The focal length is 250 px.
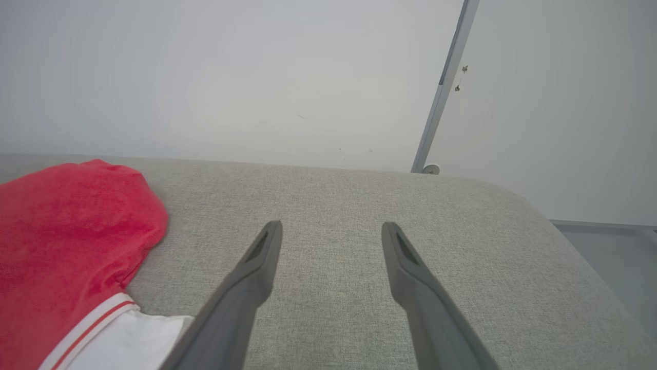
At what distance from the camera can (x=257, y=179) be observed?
334 mm

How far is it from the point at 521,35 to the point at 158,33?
0.634 m

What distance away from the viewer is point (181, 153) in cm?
51.3

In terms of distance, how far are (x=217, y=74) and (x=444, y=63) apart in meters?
0.394

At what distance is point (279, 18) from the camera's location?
1.282ft

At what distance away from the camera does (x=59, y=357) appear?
147 millimetres

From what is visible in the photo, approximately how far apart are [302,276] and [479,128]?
0.540m

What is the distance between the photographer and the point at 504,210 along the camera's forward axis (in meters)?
0.327

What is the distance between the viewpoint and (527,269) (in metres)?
0.247

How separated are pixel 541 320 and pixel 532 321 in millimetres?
11

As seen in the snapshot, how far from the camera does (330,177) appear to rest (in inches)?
13.85

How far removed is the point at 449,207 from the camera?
0.317m

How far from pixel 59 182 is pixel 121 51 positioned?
0.308m

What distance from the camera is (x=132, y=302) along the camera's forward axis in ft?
0.587

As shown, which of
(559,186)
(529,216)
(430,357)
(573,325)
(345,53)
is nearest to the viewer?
(430,357)

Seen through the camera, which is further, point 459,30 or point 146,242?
point 459,30

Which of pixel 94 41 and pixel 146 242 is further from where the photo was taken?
pixel 94 41

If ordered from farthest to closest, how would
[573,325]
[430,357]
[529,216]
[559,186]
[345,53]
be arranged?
[559,186] > [345,53] > [529,216] > [573,325] > [430,357]

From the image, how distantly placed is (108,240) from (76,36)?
0.395 meters

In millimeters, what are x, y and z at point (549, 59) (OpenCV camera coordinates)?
(439, -248, 484)

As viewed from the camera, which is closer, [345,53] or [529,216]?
[529,216]

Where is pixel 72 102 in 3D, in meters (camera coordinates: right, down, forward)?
(-0.467, -0.151, 0.442)

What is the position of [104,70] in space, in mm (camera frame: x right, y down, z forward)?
(-382, -195, 417)
